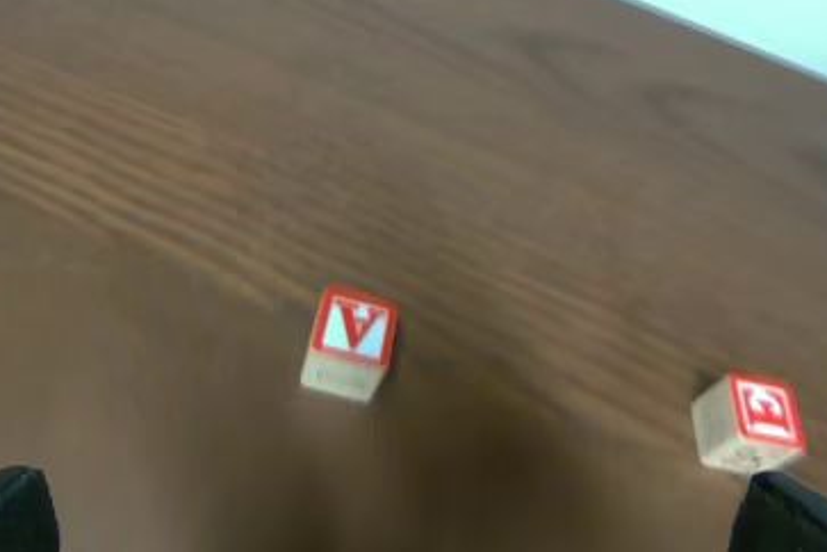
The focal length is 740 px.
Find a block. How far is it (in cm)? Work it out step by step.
Position in the image: (743, 409)
Edge pixels: (697, 432), (797, 412)
Size in pixels = √((797 − 697)² + (432 − 412)²) = 102 px
Real size ≈ 4.1 cm
Distance from the camera = focal length × real size ÷ size in pixels = 740 × 4.1 ÷ 102 = 29.7 cm
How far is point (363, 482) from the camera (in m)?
0.281
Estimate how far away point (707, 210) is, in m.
0.419
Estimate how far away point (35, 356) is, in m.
0.280
